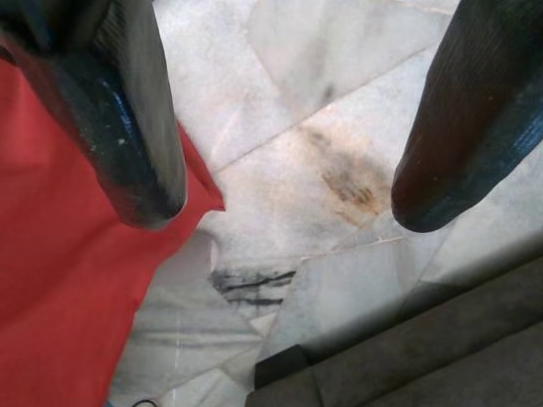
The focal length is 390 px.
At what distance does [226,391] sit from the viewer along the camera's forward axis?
98.4cm

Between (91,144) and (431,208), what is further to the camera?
(431,208)

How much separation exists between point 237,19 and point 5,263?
43.1cm

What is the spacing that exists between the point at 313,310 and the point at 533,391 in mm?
420

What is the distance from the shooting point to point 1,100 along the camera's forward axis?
39.7 centimetres

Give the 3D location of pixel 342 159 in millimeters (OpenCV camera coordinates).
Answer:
(125, -77, 703)

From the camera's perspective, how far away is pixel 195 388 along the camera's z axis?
961mm

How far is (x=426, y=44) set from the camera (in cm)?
62.5

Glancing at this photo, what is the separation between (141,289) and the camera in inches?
18.95

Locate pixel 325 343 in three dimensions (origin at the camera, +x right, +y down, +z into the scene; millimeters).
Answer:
(131, 342, 948)

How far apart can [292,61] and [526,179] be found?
0.542 metres

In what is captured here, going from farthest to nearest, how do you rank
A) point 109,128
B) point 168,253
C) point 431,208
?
point 168,253, point 431,208, point 109,128

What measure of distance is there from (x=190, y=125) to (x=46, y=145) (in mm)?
254

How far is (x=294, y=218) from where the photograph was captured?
749mm

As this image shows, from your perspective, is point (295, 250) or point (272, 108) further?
point (295, 250)

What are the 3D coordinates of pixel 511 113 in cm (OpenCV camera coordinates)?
(3.6, -1.4, 6.1)

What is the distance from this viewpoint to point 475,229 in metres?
0.841

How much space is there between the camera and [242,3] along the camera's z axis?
55.4cm

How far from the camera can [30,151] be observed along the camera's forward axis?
15.42 inches

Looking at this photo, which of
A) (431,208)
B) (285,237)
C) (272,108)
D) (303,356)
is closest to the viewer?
(431,208)

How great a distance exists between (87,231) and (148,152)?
40.8cm

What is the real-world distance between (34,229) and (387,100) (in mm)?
548
